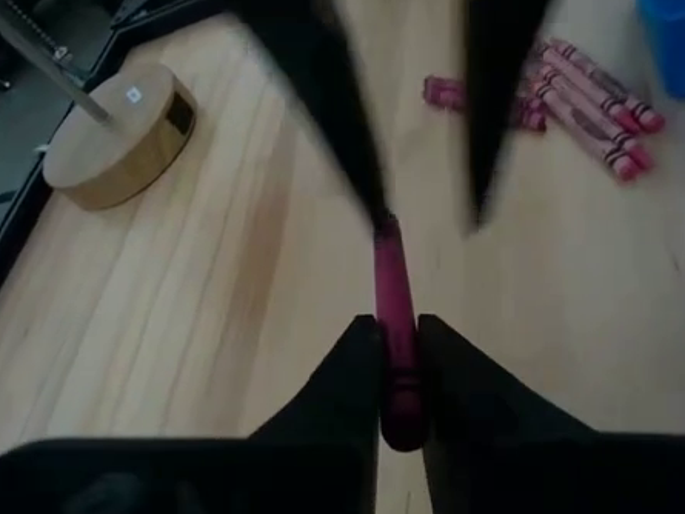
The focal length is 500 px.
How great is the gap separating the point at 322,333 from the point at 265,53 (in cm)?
17.8

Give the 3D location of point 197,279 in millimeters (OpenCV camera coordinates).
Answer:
(-92, 14, 318)

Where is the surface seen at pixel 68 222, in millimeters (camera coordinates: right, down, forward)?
(-232, -29, 423)

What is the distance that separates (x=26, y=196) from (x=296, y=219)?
28.8cm

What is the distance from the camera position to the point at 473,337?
22.2 centimetres

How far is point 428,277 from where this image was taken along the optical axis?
9.73 inches

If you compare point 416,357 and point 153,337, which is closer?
point 416,357

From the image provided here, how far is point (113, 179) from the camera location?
38.4 cm

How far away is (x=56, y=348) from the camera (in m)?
0.342

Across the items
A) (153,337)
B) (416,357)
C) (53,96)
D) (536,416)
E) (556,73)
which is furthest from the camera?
(53,96)

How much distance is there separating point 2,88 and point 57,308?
12.264ft

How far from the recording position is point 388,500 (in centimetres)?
20.1

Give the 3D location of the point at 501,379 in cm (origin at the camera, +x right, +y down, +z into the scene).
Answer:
(2.4, 1.8, 7.5)

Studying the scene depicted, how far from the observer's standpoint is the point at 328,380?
0.243 ft

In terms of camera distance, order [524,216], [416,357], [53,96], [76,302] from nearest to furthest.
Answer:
[416,357], [524,216], [76,302], [53,96]

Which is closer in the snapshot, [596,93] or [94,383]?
[596,93]

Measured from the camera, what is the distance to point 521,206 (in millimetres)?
246

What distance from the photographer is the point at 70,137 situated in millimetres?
430

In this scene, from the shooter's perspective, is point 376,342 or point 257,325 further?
point 257,325

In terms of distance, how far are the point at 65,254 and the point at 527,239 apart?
1.148ft

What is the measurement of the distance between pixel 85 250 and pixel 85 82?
0.700 feet

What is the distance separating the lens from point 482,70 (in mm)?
96

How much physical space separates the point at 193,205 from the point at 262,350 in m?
0.144
